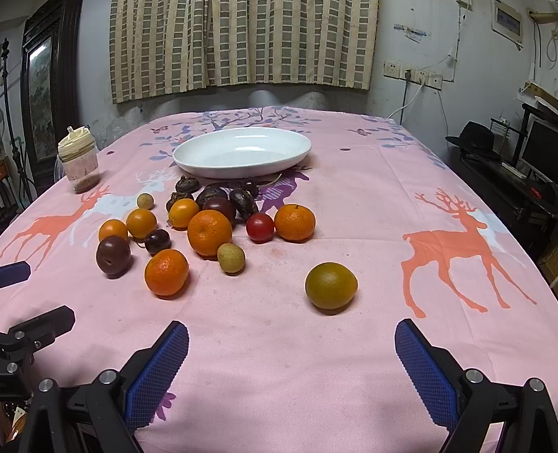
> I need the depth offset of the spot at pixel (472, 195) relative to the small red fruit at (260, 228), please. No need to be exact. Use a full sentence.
Along the viewing axis, the spot at pixel (472, 195) lies beyond the small red fruit at (260, 228) by 4 inches.
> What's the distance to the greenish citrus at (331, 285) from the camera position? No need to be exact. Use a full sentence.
The estimated depth of the greenish citrus at (331, 285) from the camera is 7 inches.
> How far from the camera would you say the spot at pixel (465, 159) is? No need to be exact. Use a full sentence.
The image puts the spot at pixel (465, 159) at a depth of 42 inches.
